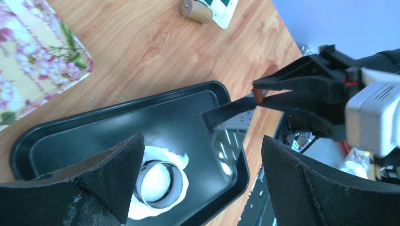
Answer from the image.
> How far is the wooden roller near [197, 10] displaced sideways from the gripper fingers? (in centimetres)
Left by 1 centimetre.
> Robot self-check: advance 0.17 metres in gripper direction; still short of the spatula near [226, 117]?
No.
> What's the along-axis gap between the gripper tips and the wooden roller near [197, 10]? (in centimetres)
Around 30 centimetres.
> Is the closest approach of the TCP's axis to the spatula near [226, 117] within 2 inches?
No.
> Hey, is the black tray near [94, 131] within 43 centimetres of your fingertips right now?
Yes.
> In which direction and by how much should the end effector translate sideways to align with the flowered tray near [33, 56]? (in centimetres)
Left by 21 centimetres.
